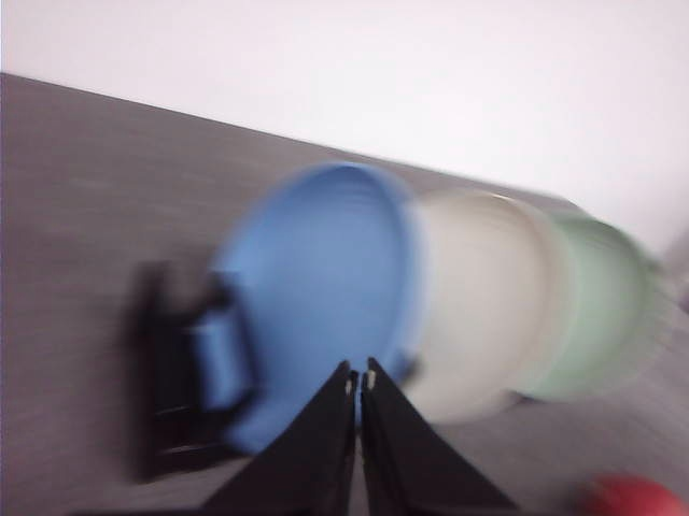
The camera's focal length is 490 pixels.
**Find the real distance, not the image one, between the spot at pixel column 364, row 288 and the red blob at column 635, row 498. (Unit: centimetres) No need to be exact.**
29 cm

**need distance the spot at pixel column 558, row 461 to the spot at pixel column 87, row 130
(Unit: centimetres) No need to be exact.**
61 cm

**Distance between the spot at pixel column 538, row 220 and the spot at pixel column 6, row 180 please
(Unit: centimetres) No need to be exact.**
48 cm

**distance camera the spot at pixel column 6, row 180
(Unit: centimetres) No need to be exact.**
45 cm

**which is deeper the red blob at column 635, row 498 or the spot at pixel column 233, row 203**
the spot at pixel column 233, row 203

